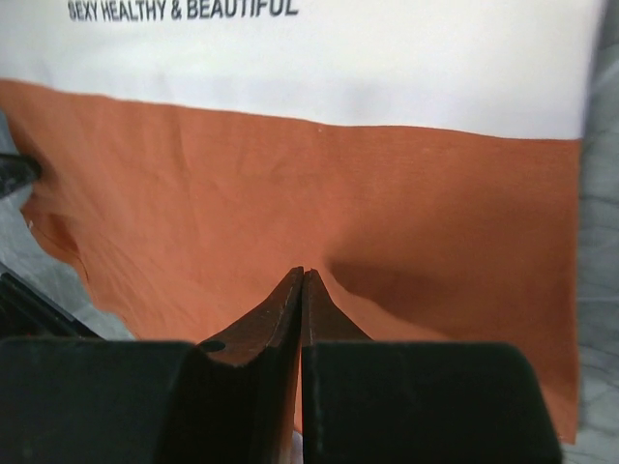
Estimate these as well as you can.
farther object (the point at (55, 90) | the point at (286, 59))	The point at (55, 90).
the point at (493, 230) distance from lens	119 mm.
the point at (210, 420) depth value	39 mm.
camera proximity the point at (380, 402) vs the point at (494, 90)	The point at (380, 402).
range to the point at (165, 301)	243 mm.
